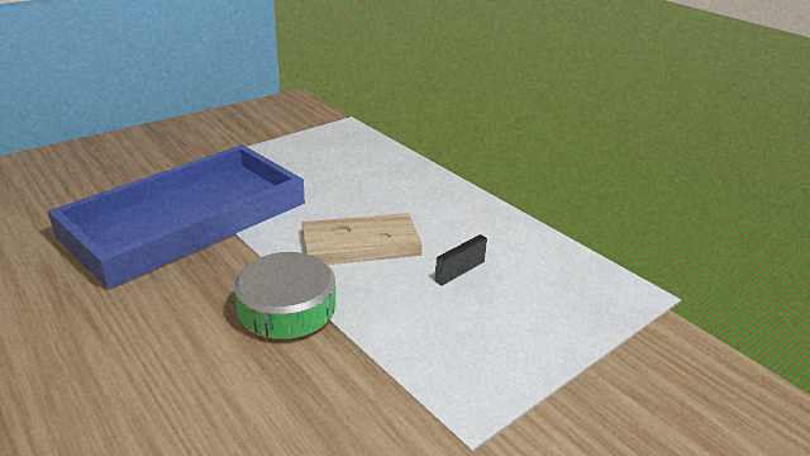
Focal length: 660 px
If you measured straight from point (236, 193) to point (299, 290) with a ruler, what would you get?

22.6 cm.

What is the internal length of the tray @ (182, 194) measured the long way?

20.7 cm.

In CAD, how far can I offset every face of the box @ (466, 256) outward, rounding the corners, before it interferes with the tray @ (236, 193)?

19.4 cm.

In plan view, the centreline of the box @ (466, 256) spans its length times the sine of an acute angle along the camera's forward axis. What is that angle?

43°.

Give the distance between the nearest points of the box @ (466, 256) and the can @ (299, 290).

9.6 cm.

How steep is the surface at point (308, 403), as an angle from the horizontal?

0°.

